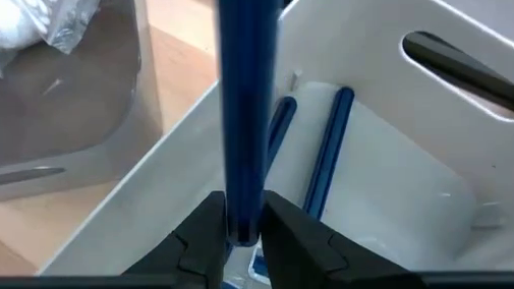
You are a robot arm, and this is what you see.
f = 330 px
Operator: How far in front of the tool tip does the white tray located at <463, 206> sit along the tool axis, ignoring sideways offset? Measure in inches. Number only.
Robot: 2.3
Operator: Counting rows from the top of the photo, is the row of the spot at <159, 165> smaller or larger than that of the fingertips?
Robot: smaller
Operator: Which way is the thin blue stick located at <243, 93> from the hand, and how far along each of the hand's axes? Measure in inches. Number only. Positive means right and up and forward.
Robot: [-0.2, 1.7, -1.2]
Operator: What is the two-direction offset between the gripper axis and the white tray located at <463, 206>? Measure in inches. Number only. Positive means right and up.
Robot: [4.7, -1.3]
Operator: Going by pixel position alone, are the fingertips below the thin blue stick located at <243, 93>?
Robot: yes
